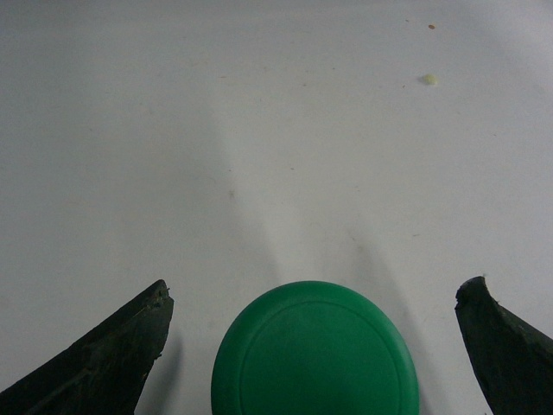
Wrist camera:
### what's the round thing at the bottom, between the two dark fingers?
a green disc, like a cap or button

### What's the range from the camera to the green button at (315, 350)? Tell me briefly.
Approximately 2.7 inches.

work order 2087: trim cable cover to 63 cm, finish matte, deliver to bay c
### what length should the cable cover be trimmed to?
63 cm

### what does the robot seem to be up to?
it looks like it's moving its open gripper in around a round object, maybe to grab it.

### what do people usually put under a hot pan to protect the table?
a trivet

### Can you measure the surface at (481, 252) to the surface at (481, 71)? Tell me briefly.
Roughly 5.4 inches.

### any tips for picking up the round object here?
line up a finger on each side of its rim and close gently so it doesn't slip.

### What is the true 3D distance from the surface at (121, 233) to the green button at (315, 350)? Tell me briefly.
Roughly 4.6 inches.

